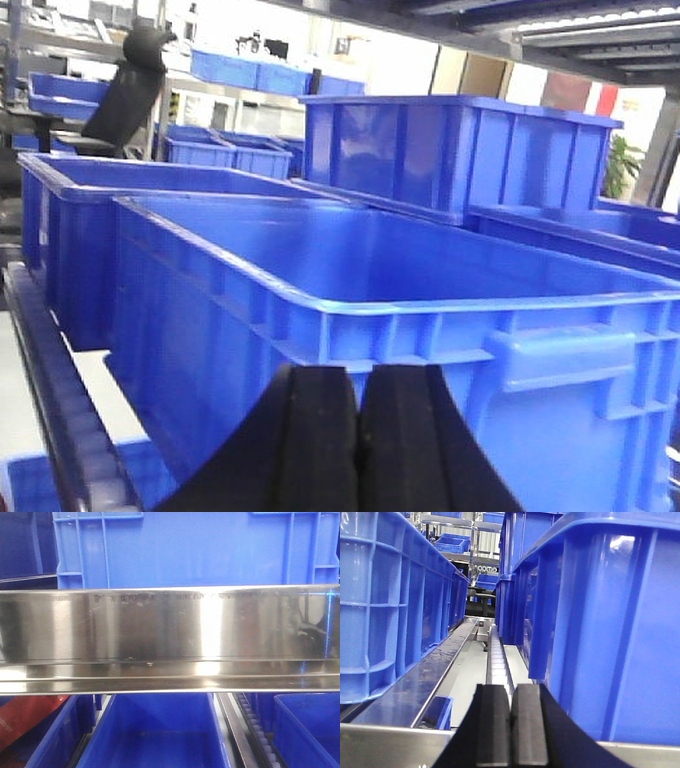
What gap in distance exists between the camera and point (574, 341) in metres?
0.36

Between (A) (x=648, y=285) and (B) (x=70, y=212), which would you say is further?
(B) (x=70, y=212)

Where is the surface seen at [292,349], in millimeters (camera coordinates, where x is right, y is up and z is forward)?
(-23, -45, 310)

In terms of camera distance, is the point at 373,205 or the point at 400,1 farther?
the point at 400,1

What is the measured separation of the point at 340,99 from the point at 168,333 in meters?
0.72

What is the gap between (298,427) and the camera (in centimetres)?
9.7

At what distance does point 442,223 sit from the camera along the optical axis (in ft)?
2.93

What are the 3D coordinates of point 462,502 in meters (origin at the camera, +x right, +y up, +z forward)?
(0.015, -0.030, 0.080)

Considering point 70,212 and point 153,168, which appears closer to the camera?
point 70,212

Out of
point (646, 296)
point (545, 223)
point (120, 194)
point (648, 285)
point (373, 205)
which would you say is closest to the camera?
point (646, 296)

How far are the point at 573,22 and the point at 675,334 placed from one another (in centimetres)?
100.1

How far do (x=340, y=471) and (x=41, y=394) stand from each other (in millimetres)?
558

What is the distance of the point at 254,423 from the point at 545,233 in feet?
2.38

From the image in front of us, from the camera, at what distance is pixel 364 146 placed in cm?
106.4

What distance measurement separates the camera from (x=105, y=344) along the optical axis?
0.67 meters

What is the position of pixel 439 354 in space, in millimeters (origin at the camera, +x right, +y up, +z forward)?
(50, -50, 326)

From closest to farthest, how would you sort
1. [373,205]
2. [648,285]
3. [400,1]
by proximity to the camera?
[648,285]
[373,205]
[400,1]

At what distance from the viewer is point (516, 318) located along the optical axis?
339mm

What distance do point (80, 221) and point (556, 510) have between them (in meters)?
0.49

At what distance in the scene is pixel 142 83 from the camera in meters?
2.62

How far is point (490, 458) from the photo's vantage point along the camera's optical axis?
0.36 metres

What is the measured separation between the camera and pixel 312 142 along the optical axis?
1207 millimetres

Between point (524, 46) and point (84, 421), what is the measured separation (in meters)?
1.25
